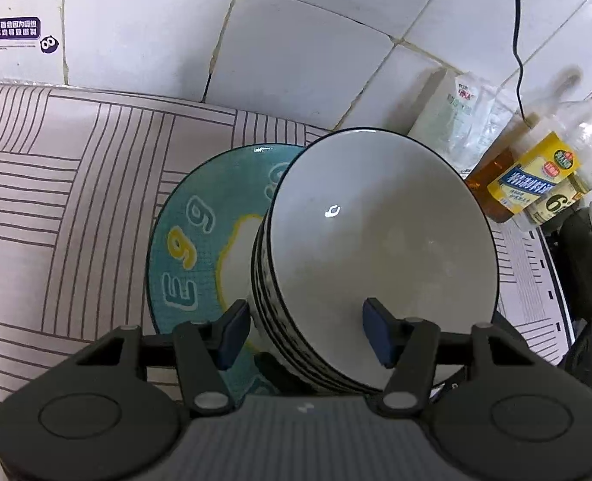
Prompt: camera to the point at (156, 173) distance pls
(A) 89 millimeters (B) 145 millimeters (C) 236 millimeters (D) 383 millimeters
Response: (C)

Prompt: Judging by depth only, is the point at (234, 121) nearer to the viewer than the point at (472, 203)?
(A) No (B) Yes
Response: (A)

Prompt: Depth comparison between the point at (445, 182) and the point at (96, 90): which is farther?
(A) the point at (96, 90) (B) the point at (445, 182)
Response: (A)

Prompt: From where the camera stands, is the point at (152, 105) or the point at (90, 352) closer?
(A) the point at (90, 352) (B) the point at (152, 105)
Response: (A)

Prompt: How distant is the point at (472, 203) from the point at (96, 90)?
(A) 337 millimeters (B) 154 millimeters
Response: (A)

